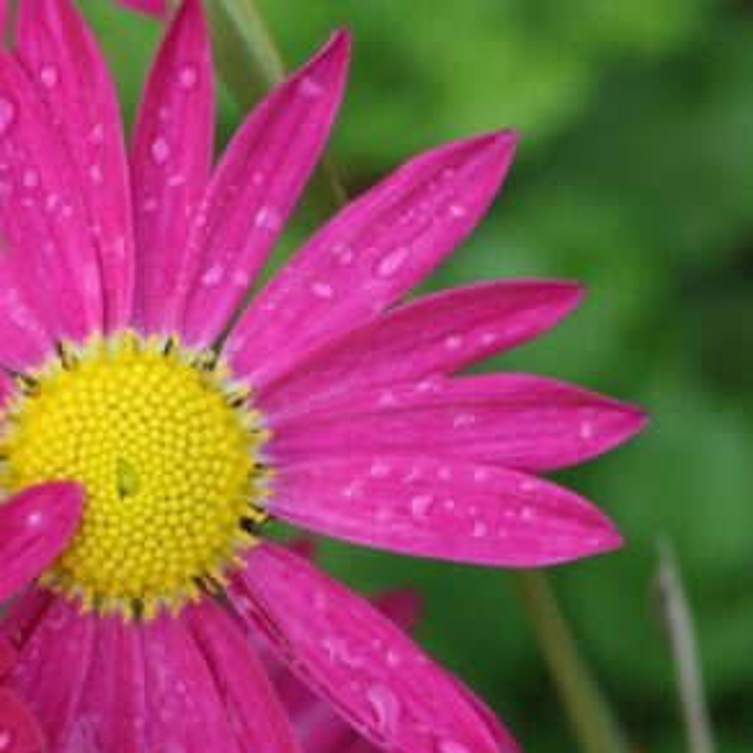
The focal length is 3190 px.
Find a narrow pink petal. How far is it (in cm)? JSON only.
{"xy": [462, 424], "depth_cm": 18.8}
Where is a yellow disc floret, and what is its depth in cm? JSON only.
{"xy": [140, 468], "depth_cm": 18.7}
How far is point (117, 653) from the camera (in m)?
0.19
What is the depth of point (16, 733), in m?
0.18
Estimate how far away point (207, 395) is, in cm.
19.3
